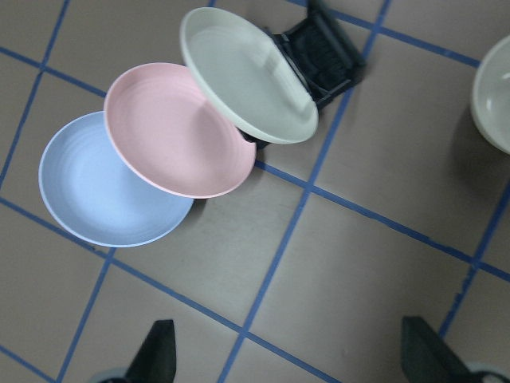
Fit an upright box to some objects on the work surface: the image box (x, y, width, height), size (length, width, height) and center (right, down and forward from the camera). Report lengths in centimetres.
- white bowl: [180, 7, 138, 137]; [18.7, 10.0, 16.7]; [0.0, -13.9, 46.4] cm

